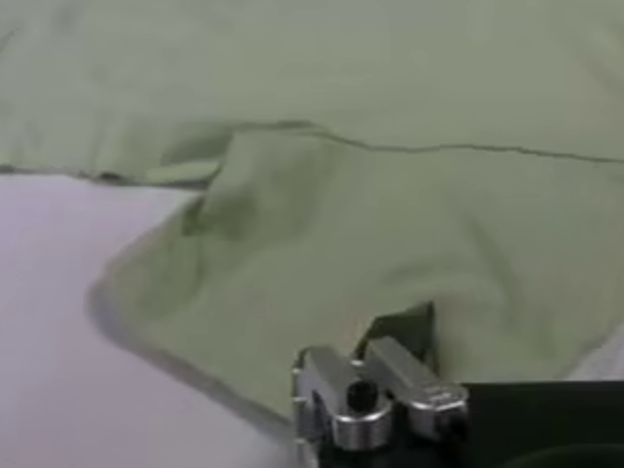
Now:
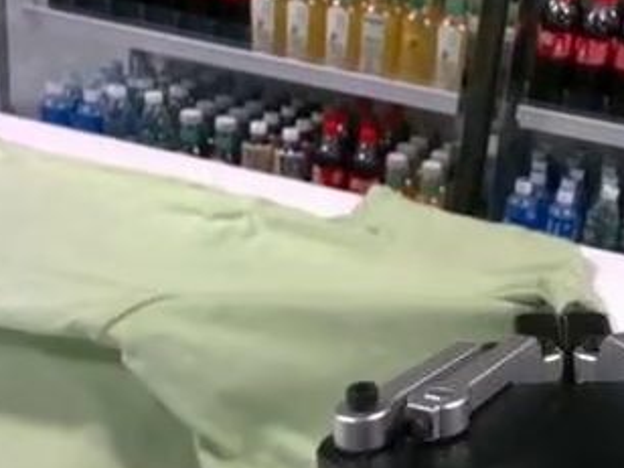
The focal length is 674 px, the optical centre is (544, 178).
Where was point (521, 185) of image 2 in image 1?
out of view
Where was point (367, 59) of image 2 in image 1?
out of view
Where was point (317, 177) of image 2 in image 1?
out of view
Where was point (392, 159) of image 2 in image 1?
out of view
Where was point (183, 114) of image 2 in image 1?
out of view
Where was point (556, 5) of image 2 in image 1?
out of view
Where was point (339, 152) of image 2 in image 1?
out of view
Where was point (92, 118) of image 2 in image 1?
out of view
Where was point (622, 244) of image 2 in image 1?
out of view
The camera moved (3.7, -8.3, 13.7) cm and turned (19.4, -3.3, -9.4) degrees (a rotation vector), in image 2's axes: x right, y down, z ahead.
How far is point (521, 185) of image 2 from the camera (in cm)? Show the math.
Same point in image 1: out of view, so can't triangulate
Estimated depth ≈ 130.5 cm
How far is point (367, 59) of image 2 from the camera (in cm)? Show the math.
Same point in image 1: out of view, so can't triangulate
Estimated depth ≈ 127.2 cm
